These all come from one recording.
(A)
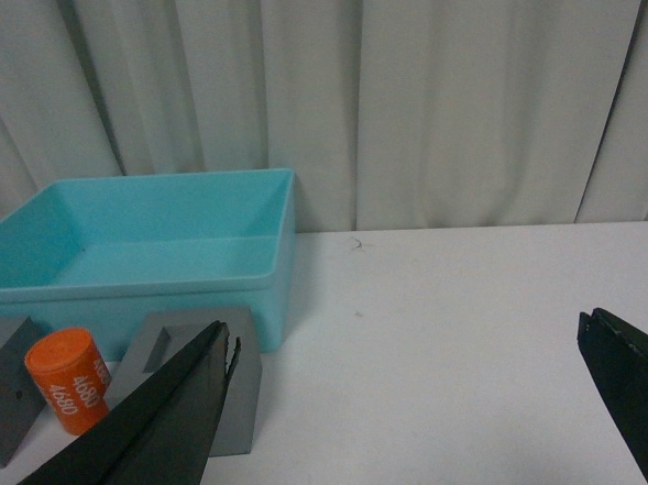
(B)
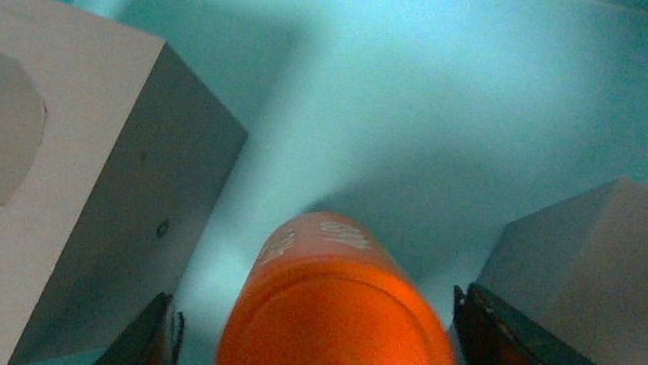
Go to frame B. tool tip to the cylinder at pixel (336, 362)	0.6 inches
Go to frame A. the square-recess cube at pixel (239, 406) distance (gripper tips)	10.7 inches
